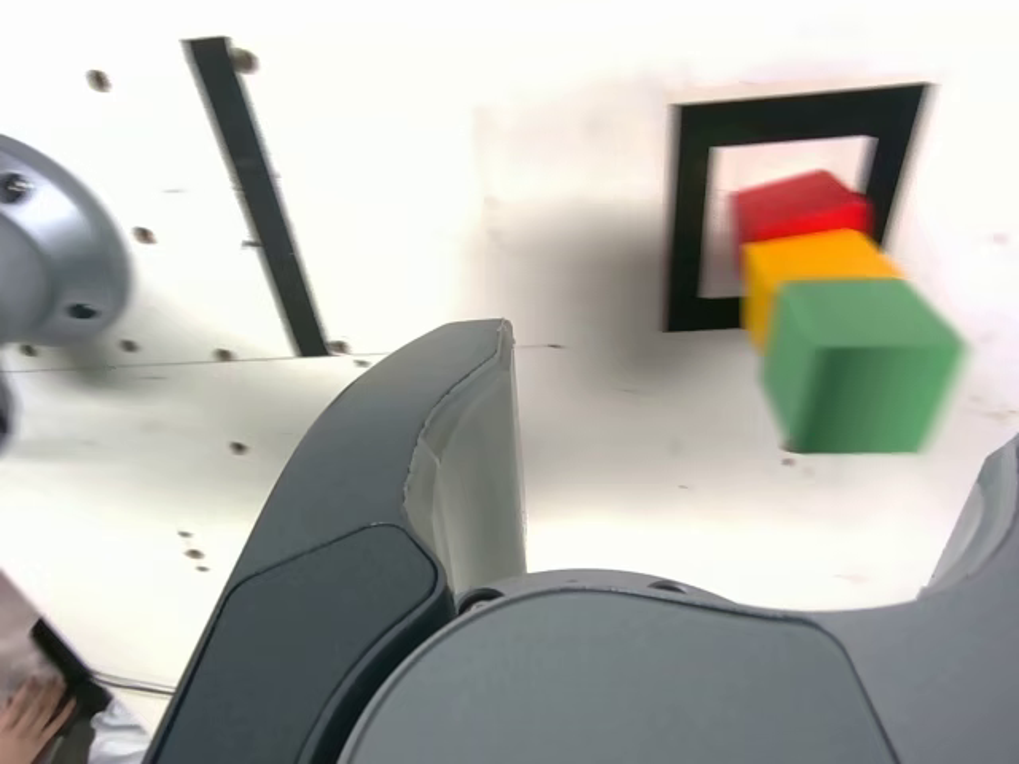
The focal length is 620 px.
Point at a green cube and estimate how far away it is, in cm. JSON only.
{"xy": [862, 358], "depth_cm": 15.7}
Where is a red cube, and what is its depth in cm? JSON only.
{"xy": [798, 206], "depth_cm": 23.9}
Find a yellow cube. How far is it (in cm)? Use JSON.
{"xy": [825, 255], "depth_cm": 21.7}
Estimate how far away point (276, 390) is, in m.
0.342
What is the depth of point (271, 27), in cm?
23.7
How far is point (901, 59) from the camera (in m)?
0.232
